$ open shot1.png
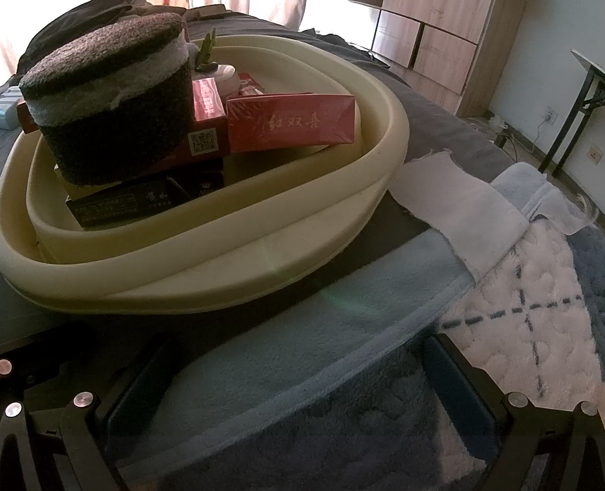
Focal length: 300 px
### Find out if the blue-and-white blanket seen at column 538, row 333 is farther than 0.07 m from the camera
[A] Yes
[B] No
[A]

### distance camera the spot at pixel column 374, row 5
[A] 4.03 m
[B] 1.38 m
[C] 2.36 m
[B]

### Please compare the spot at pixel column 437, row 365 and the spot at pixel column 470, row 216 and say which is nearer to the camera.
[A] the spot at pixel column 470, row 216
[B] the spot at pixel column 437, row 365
[B]

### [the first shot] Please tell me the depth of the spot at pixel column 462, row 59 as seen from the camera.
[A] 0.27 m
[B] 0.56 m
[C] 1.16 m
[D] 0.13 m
[C]

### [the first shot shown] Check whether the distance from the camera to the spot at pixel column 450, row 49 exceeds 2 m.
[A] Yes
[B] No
[B]

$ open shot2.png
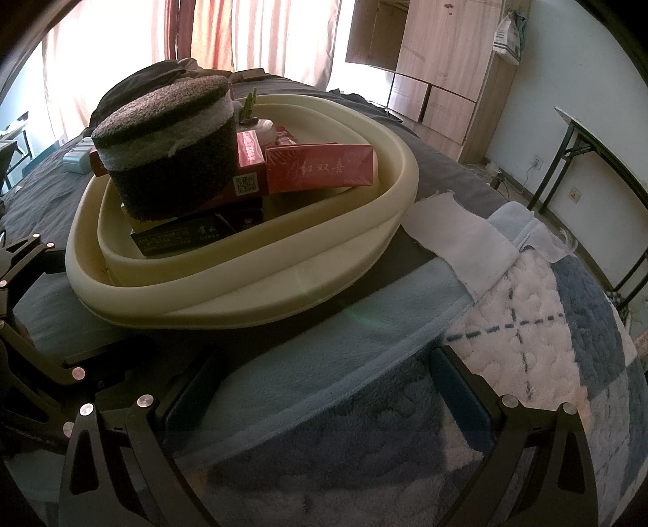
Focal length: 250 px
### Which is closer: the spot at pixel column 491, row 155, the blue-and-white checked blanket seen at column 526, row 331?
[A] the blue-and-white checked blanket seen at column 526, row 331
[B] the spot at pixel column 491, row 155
[A]

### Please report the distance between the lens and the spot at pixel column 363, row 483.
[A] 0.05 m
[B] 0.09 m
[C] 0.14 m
[B]

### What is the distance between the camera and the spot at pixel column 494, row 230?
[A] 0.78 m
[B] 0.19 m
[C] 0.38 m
[B]

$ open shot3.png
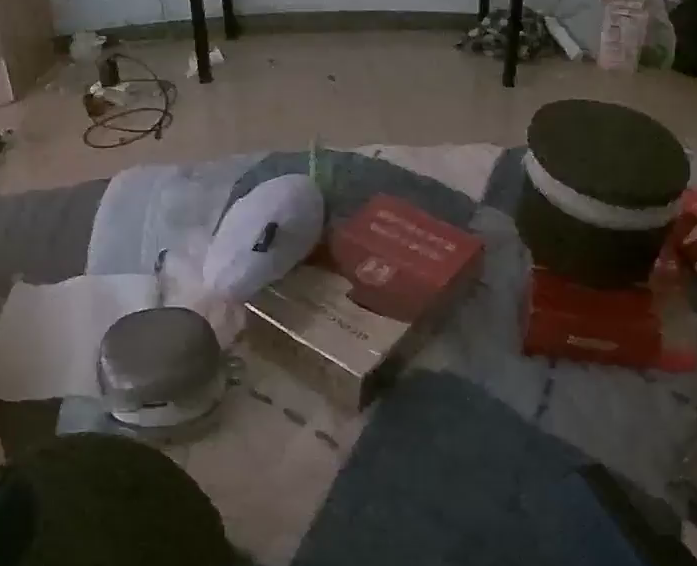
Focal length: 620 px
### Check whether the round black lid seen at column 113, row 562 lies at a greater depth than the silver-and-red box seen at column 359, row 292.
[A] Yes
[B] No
[B]

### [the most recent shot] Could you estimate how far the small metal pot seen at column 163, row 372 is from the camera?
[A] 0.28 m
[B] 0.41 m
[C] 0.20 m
[C]

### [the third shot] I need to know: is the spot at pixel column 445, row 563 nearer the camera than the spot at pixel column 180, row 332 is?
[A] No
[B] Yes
[B]

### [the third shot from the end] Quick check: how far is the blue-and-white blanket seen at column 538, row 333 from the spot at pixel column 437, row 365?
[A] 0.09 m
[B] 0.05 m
[A]

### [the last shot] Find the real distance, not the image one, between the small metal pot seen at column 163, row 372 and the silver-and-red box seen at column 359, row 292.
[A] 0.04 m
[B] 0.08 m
[B]

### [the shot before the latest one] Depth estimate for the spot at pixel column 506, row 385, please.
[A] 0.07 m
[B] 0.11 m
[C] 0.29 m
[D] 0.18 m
[B]

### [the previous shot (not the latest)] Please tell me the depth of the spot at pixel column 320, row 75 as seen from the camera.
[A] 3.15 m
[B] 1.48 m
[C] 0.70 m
[B]

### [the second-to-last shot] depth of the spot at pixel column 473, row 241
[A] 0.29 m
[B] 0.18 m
[B]

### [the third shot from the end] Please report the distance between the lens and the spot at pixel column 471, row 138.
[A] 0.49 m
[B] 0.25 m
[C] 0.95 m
[B]

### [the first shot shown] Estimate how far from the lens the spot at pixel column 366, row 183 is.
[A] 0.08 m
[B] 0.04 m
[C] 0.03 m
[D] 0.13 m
[D]

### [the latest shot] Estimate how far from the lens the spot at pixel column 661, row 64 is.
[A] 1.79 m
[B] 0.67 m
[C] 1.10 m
[A]

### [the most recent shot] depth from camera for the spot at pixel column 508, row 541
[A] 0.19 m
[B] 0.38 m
[A]

